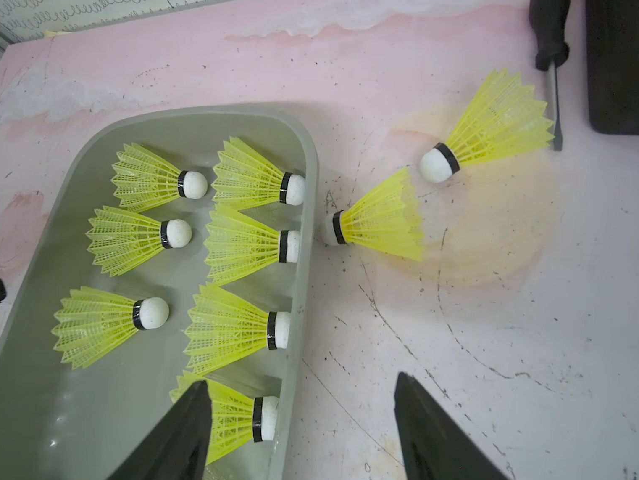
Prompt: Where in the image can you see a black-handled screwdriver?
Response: (549,30)

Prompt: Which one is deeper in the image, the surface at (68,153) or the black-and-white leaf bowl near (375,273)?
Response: This photo doesn't show any black-and-white leaf bowl.

